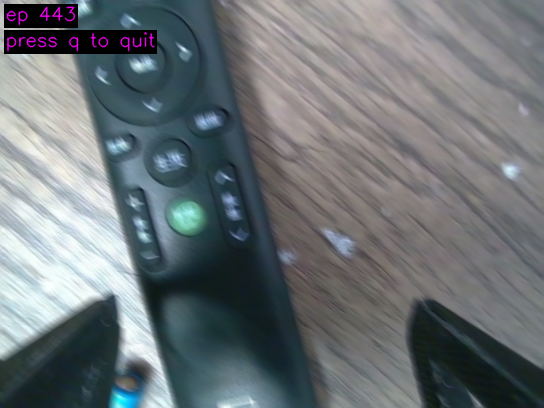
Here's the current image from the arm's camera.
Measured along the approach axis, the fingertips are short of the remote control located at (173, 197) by 1.2 cm.
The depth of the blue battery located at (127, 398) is 10.8 cm.
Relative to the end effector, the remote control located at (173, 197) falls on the left.
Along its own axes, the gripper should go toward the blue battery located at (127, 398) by 4.4 cm to the left and 3.1 cm down.
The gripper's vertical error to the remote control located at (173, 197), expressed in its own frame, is 2.9 cm up.
